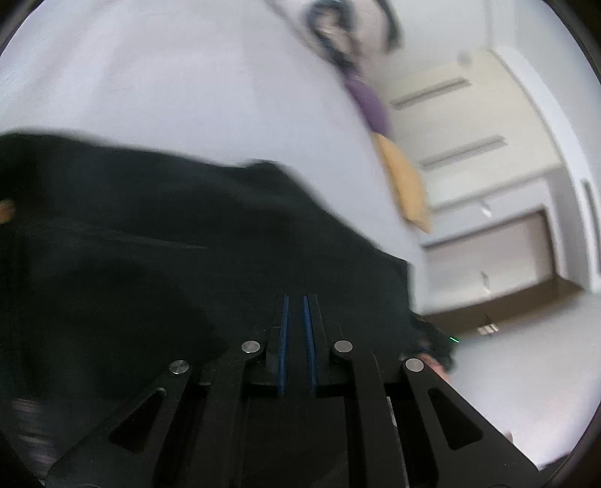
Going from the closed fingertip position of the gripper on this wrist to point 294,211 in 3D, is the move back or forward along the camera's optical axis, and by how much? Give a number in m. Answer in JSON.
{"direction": "forward", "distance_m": 0.100}

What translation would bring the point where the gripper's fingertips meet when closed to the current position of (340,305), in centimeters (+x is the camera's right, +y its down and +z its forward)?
(5.3, 3.3, 12.3)

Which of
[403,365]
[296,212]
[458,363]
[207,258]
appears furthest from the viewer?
[458,363]

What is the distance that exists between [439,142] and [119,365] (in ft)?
8.689

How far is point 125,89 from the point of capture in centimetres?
10.1

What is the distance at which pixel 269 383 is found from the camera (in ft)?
0.214

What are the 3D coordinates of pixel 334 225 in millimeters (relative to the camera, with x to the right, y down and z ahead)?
(51, -26, 295)

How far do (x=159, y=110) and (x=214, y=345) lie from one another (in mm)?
164

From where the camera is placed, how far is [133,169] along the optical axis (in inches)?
4.41

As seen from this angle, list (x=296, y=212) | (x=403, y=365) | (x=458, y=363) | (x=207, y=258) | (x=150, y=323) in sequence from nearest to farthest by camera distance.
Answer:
(x=403, y=365) < (x=150, y=323) < (x=207, y=258) < (x=296, y=212) < (x=458, y=363)

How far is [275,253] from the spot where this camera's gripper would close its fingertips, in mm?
75

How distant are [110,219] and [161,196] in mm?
37

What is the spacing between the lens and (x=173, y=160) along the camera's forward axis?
0.435 ft

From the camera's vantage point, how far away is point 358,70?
0.850 meters

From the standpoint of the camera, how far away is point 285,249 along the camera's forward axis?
211 millimetres

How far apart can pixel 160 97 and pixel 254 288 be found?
16.6cm

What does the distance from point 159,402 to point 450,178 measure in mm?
2607

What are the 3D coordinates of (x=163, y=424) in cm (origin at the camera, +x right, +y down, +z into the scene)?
(-3.4, 4.6, 3.9)

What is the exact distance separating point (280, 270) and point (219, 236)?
63 mm

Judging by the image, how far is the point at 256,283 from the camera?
0.171 m

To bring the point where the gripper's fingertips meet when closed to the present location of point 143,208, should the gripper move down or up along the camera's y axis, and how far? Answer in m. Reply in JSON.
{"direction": "up", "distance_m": 0.057}

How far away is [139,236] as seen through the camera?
11.4 cm

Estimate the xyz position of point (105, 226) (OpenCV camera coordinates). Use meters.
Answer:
(-0.105, -0.010, 0.097)

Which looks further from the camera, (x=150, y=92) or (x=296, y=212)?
(x=296, y=212)

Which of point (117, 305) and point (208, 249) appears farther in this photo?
point (208, 249)

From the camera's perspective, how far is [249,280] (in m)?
0.167
